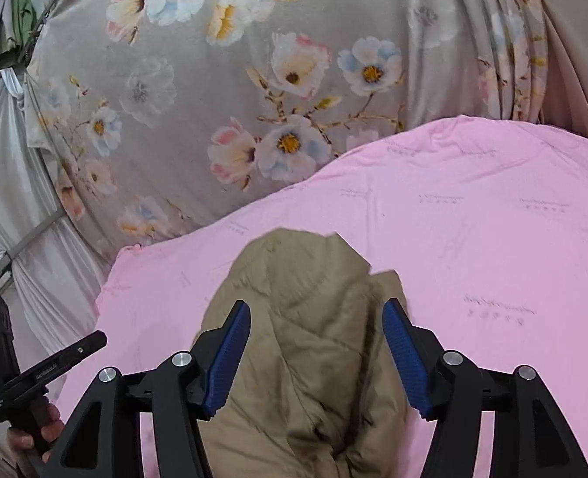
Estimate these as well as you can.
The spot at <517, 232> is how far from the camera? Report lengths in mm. about 303 millimeters
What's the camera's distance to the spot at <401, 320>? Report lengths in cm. about 9.6 centimeters
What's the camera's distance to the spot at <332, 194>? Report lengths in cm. about 69.4 centimeters
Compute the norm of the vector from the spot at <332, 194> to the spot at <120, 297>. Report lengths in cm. about 79.2 centimeters
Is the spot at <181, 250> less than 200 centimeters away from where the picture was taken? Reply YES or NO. YES
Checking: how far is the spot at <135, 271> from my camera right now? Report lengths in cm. about 86.8 centimeters
